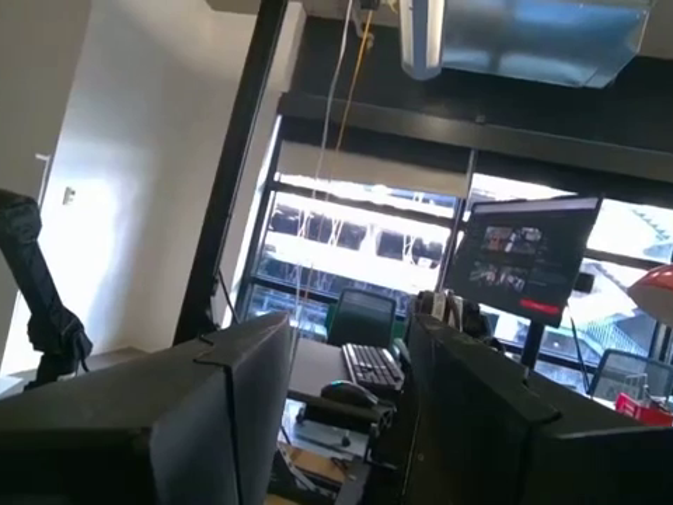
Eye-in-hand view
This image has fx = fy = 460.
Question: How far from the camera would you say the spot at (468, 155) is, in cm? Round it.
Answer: Approximately 359 cm.

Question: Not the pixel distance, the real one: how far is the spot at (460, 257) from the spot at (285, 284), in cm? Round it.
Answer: Approximately 230 cm.

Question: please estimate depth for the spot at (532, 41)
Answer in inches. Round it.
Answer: Approximately 121 in.

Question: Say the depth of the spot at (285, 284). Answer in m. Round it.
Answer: Approximately 3.67 m.

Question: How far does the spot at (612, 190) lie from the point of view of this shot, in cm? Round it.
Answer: Approximately 351 cm.

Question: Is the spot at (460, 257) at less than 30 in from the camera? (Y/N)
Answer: N.

